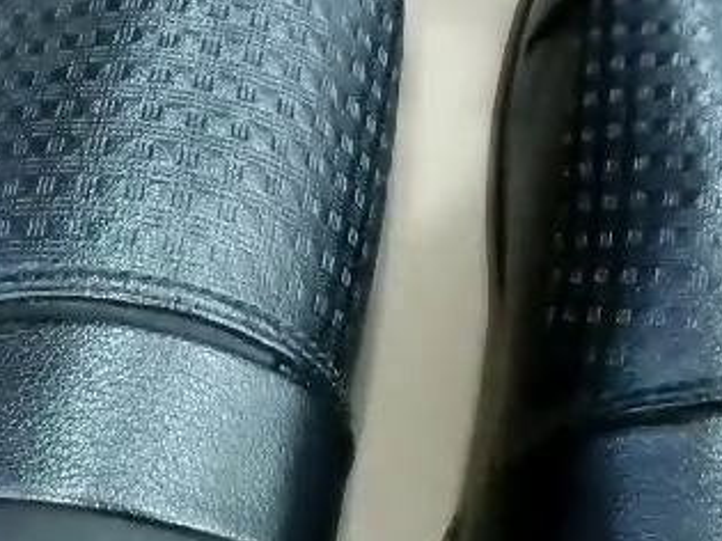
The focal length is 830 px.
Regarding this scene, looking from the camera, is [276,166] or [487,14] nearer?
[276,166]

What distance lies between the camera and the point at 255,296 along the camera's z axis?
105 millimetres

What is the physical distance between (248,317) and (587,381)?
5.5cm

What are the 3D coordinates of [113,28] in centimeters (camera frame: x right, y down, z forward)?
(-3.4, -3.5, 11.1)

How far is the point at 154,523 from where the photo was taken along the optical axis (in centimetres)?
8.8

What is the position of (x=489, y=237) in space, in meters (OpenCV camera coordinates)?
(0.028, -0.008, 0.180)

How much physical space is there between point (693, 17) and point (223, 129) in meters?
0.082

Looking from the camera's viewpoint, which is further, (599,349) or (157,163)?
(599,349)

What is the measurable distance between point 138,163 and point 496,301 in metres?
0.100

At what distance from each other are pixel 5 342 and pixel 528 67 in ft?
0.363

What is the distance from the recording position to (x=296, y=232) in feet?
0.364

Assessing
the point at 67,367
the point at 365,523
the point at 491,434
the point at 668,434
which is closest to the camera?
the point at 67,367

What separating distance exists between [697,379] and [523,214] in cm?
5.1

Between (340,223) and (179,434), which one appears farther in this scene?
(340,223)

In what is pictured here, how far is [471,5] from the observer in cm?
16.8

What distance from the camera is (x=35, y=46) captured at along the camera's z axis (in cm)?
11.3

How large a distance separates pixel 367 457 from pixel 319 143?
97 millimetres

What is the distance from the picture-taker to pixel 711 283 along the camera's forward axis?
121mm

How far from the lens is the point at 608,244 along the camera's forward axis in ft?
0.431

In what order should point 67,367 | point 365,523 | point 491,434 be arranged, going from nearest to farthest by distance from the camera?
point 67,367 < point 491,434 < point 365,523

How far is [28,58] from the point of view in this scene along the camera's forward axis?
0.112 metres

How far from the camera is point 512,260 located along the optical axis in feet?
0.517

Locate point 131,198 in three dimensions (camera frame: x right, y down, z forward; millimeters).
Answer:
(-29, -10, 104)
